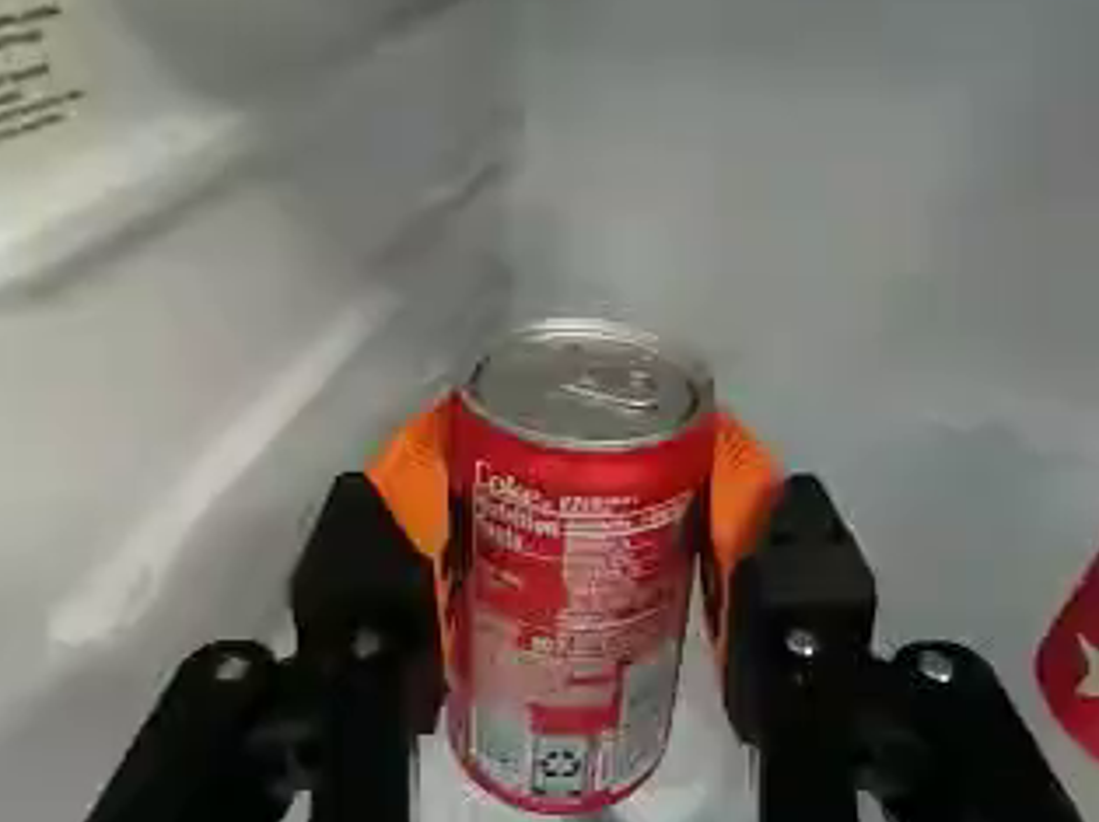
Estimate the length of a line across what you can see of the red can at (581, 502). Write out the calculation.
Real span ≈ 11.3 cm
Opposite edges: (581, 323), (581, 813)
Span in pixels = 813 - 323 = 490 px
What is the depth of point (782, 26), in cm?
35.8
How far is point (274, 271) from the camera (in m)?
0.214
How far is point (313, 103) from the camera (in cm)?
21.6
